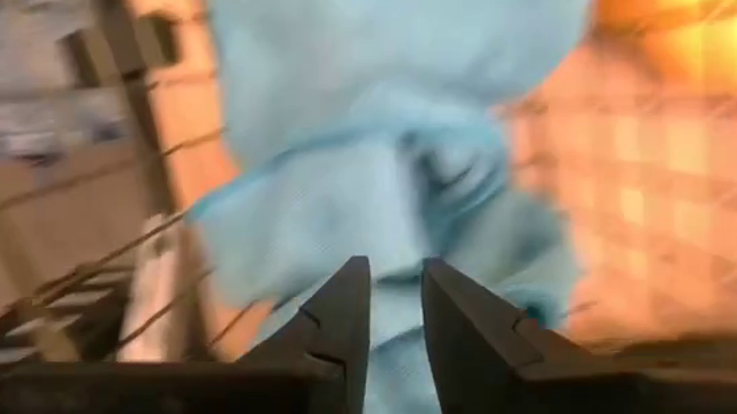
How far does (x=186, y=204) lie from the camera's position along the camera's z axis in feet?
0.759

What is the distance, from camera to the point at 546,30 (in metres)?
0.191

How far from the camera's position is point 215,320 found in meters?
0.235

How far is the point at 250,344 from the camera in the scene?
23.8 centimetres

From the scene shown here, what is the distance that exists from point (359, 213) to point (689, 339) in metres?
0.186

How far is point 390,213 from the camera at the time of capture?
0.700ft

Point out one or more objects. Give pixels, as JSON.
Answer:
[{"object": "blue towel", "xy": [392, 356]}]

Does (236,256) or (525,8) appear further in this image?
(236,256)

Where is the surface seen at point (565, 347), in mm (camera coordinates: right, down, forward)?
(29, 21, 65)

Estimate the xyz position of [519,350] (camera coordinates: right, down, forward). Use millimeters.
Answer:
(22, 21, 63)

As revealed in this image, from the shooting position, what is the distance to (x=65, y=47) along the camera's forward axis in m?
0.212

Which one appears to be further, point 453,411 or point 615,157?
point 615,157

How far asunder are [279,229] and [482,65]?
0.126 m

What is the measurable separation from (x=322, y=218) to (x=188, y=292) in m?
0.082

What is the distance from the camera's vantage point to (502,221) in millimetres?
217

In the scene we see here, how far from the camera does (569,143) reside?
205 millimetres

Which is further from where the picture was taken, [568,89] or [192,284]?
[192,284]

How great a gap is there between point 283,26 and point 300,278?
0.127 m
